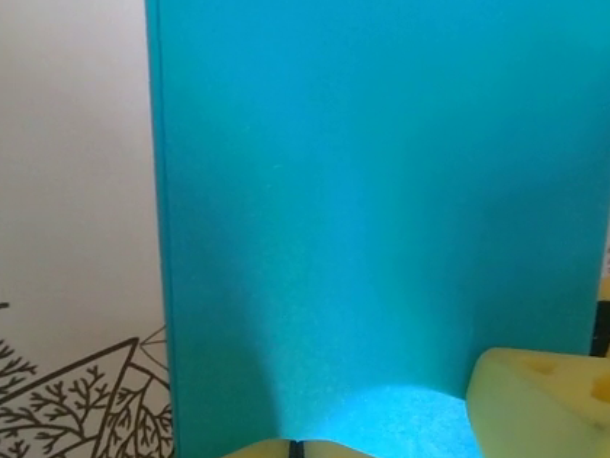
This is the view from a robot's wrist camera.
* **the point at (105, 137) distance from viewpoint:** 7.0 centimeters
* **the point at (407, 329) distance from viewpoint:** 10.7 centimeters
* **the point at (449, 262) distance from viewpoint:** 10.9 centimeters
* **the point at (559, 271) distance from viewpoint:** 12.1 centimeters
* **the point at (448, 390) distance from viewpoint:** 11.6 centimeters
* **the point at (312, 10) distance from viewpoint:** 8.3 centimeters
